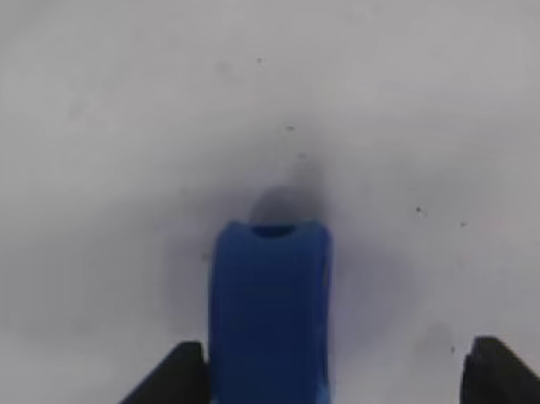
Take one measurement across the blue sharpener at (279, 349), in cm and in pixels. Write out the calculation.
True span ~ 1.9 cm
Endpoints: (209, 349), (326, 350)
Span in the image = sqrt((326 - 209)**2 + (350 - 349)**2) = 117 px
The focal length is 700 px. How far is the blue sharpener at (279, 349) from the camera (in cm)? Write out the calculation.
Distance from the camera = focal length * true span / span in the image = 700 * 1.9 / 117 = 11.4 cm
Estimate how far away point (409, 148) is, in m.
0.134
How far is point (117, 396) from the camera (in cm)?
15.0
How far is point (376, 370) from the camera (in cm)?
14.9
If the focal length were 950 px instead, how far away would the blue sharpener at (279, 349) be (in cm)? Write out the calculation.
Distance from the camera = focal length * true span / span in the image = 950 * 1.9 / 117 = 15.4 cm
